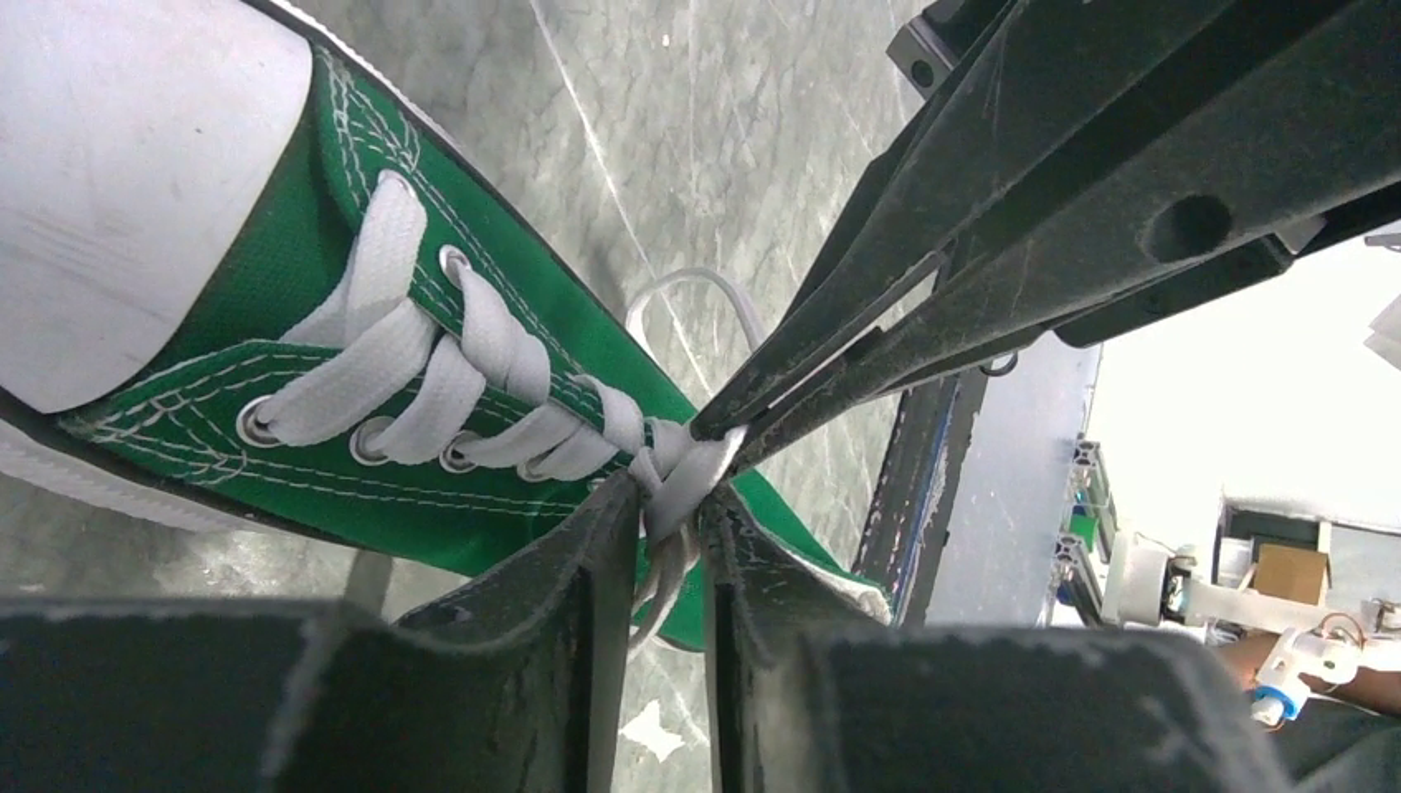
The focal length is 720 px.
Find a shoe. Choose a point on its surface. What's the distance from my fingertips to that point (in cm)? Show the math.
Where the fingertips would meet: at (669, 485), depth ≈ 14.9 cm
Shoe: at (318, 359), depth ≈ 11.2 cm
Forward = object depth − fingertip depth = 11.2 − 14.9 = -3.7 cm
Right of the fingertips ≈ -5.4 cm
Down from the fingertips ≈ -2.4 cm
Total distance = √(forward² + right² + down²) = √((-3.7)² + (-5.4)² + (-2.4)²) = 7.0 cm
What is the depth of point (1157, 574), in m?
0.980
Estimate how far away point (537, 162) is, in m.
0.200
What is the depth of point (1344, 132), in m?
0.079
